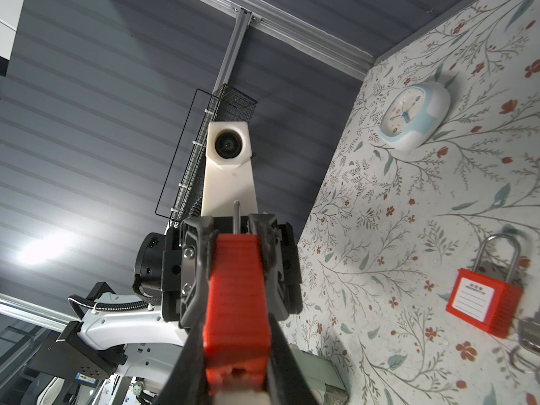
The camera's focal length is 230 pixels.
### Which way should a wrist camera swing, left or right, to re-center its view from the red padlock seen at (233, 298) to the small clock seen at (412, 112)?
right

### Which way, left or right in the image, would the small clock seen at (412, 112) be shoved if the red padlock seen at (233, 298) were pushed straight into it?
right

